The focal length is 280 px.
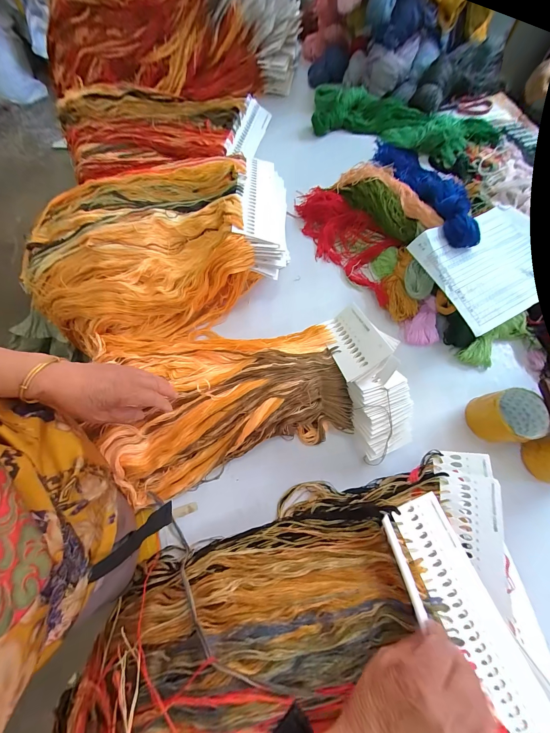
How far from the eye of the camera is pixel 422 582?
0.34m

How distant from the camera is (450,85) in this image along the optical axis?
76.7 cm

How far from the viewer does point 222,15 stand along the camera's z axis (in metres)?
0.69

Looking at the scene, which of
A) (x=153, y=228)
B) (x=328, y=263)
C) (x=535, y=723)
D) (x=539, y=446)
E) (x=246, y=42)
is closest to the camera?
(x=535, y=723)

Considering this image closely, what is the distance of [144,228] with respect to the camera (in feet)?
1.74

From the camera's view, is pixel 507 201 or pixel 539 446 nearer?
pixel 539 446

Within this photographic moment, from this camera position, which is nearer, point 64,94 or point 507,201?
point 507,201

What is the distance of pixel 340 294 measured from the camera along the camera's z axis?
596 mm

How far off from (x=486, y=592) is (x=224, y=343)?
0.53 metres

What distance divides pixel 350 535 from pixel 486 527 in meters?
0.19

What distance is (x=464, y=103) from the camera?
801 millimetres

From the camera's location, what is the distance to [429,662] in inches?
9.34

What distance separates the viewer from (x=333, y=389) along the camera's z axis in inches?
17.37

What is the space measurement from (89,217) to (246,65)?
674 millimetres

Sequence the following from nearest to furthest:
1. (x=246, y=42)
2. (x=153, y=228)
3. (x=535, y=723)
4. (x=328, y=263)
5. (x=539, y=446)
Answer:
(x=535, y=723) → (x=539, y=446) → (x=153, y=228) → (x=328, y=263) → (x=246, y=42)

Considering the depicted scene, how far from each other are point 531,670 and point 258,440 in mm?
421

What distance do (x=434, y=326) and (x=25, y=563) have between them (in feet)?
2.06

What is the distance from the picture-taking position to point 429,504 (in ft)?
1.25

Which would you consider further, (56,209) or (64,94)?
(64,94)

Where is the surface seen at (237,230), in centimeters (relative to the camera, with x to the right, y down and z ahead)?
(-6.5, -23.8, 48.2)

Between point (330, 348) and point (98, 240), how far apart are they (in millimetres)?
470

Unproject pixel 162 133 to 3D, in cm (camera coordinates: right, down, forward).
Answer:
(-29.1, -60.6, 71.8)

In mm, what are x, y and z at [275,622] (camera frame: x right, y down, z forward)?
(0, 311, 336)
